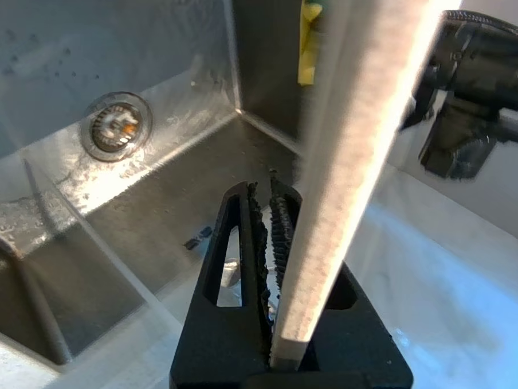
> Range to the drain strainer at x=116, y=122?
Around 571 mm.
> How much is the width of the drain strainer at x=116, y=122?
Around 119 mm.
